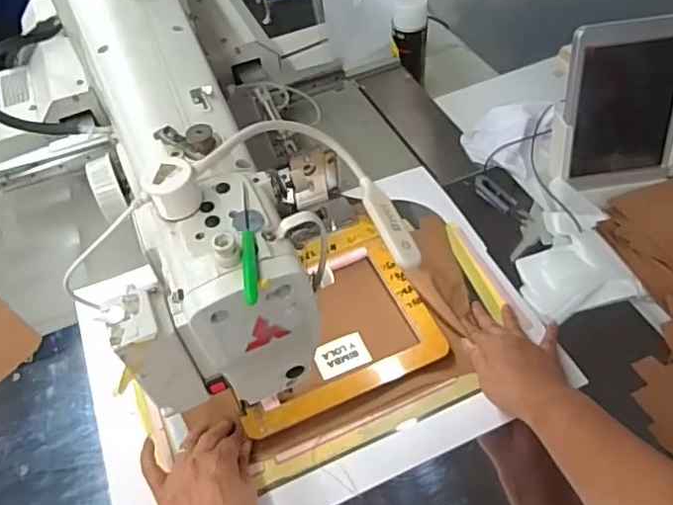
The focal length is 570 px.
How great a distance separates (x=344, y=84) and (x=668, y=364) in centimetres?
64.4

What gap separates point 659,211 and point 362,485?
1.655 ft

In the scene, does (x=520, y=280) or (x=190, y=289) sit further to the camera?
(x=520, y=280)

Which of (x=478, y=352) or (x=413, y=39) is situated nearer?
(x=478, y=352)

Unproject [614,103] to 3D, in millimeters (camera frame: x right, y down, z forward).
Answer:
(400, -215, 824)

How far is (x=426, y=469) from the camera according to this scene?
57.1 centimetres

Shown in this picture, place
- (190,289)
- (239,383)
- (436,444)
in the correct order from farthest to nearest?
(436,444), (239,383), (190,289)

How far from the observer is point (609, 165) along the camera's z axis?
2.805 feet

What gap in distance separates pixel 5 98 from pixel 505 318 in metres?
0.873

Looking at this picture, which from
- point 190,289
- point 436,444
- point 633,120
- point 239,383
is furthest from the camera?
point 633,120

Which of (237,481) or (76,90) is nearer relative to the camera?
(237,481)

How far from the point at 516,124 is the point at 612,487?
58.0 centimetres

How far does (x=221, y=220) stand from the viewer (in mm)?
450

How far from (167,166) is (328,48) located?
77.0 cm

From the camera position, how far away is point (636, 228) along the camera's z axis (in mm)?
714

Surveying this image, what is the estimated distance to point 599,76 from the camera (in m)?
0.822

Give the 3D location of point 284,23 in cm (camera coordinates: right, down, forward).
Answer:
(-18.9, -83.3, 207.1)

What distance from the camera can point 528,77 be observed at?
3.106ft

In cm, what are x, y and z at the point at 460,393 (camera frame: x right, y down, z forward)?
(13.6, 15.5, 62.5)

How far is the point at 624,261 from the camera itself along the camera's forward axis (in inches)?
27.99

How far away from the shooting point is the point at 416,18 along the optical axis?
1.013 meters

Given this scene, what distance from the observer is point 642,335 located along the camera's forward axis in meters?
0.668

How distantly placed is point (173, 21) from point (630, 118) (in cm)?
63.5
